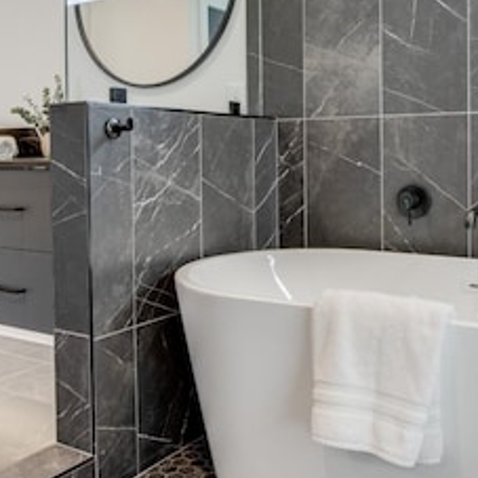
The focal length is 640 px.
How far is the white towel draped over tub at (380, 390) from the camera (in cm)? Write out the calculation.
Edges: (382, 293), (383, 461)
Real span ≈ 35.1 cm
Span in the image = √((383 − 382)² + (461 − 293)²) = 168 px
Distance = focal length × real span / span in the image = 640 × 35.1 / 168 = 133.7 cm
